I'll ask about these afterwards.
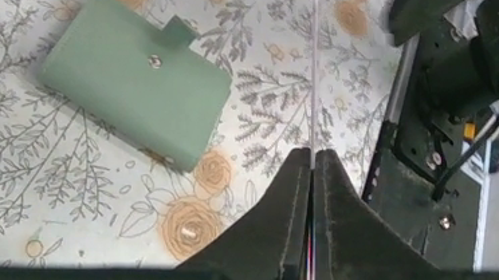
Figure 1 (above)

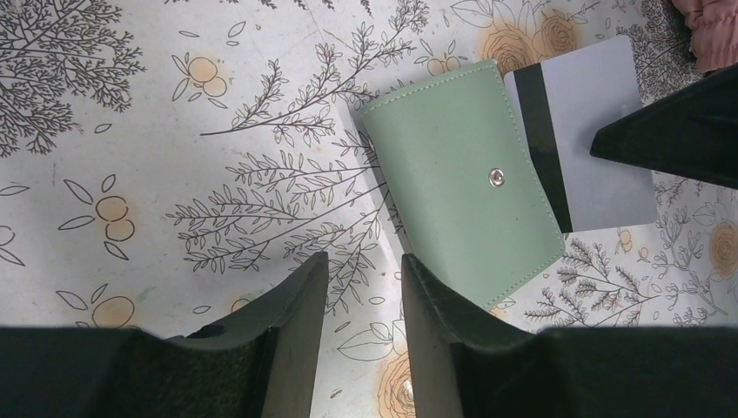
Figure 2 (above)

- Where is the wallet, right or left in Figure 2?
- right
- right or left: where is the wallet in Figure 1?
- left
